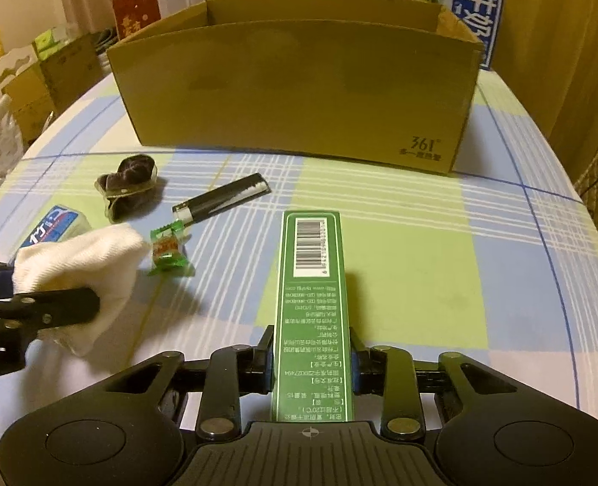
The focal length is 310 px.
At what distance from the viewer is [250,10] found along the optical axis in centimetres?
35.5

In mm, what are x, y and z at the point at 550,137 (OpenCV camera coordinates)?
(654, -290, 611)

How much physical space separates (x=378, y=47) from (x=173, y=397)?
23.5 centimetres

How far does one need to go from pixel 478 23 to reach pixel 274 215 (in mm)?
519

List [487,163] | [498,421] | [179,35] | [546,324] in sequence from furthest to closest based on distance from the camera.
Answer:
[487,163] > [179,35] > [546,324] > [498,421]

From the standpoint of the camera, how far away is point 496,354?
0.163 meters

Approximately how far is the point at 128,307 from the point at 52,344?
7.6cm

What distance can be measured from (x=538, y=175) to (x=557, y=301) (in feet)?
0.534

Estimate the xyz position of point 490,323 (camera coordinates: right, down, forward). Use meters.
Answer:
(0.125, 0.051, 0.177)

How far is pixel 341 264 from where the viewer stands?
0.125m

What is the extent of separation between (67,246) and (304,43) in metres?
0.205

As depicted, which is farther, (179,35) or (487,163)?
(487,163)

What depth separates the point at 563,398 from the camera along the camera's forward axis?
0.438 ft

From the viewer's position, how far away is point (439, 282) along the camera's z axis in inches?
7.86

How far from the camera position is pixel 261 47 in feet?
0.697

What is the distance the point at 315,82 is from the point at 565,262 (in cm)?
25.6

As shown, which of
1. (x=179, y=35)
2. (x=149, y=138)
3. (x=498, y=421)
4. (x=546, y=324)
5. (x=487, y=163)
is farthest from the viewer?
(x=149, y=138)

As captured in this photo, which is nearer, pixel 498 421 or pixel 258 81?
pixel 498 421

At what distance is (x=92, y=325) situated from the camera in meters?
0.151

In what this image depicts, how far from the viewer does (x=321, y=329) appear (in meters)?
0.107

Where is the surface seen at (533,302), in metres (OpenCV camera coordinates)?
(0.169, 0.041, 0.182)

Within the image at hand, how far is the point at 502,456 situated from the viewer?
1.55 inches

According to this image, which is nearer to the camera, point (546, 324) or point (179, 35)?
point (546, 324)
